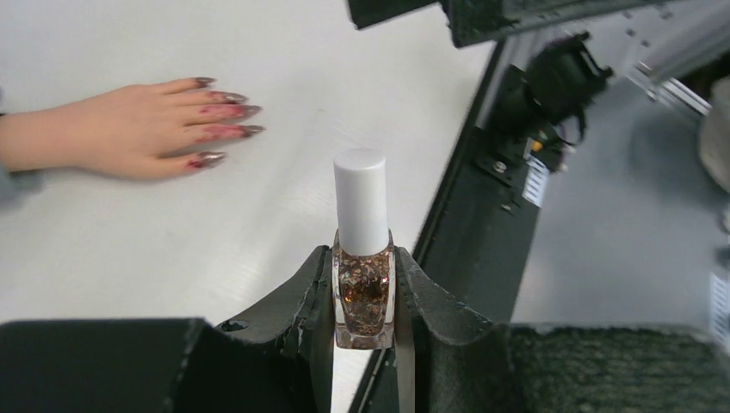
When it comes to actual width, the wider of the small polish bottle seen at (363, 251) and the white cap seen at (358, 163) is the small polish bottle.
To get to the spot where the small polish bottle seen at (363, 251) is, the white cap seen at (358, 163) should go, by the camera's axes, 0.1 inches to the right, 1.1 inches down and 0.4 inches forward.
